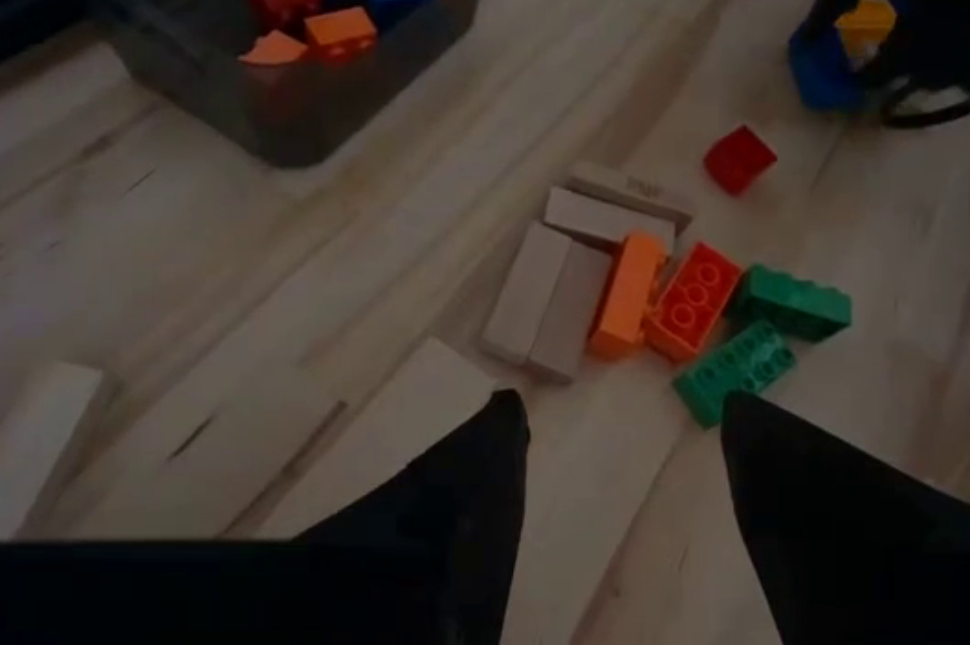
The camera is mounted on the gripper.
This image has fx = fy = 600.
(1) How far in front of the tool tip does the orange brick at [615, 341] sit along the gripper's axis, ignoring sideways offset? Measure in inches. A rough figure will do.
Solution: roughly 7in
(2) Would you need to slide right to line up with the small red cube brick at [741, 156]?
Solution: yes
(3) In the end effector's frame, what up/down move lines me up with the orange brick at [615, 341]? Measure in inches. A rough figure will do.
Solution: 2in down
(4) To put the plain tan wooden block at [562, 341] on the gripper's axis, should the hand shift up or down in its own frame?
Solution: down
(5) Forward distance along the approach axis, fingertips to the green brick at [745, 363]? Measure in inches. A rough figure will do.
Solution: roughly 8in
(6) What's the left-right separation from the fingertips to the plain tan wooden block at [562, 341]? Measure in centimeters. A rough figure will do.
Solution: 2cm to the left
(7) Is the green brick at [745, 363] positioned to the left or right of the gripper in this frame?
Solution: right
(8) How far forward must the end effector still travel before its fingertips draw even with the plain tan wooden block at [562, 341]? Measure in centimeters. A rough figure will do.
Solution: roughly 18cm
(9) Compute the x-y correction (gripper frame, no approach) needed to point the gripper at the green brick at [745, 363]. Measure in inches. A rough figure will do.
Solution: 3in to the right and 3in down
